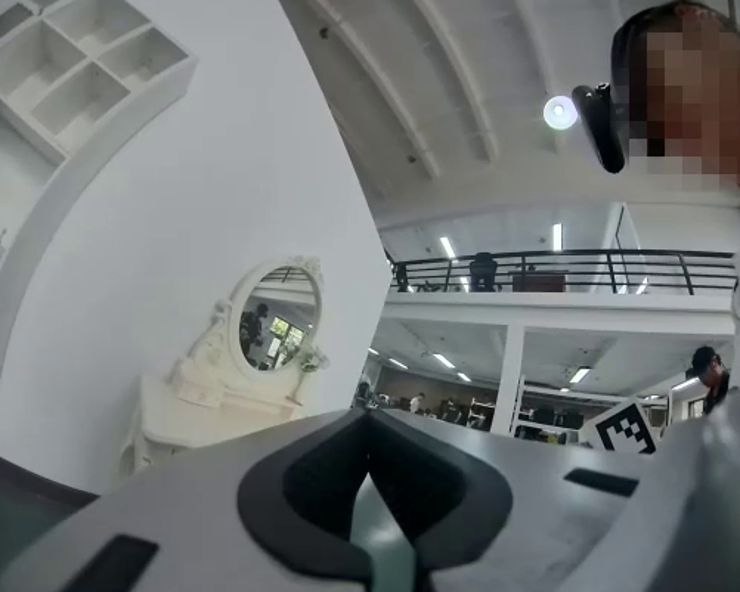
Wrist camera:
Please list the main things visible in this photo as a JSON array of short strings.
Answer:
["robot gripper", "vanity table", "mirror", "flowers", "wall shelf", "railing", "ceiling lights", "office chair", "people", "marker board"]
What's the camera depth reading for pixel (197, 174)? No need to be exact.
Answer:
I'd estimate 66 cm.
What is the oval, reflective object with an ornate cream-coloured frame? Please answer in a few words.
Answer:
A vanity mirror.
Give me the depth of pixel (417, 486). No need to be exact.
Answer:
About 7 cm.
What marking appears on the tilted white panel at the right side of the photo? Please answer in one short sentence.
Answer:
The panel bears a black square marker with a blocky white pattern inside it.
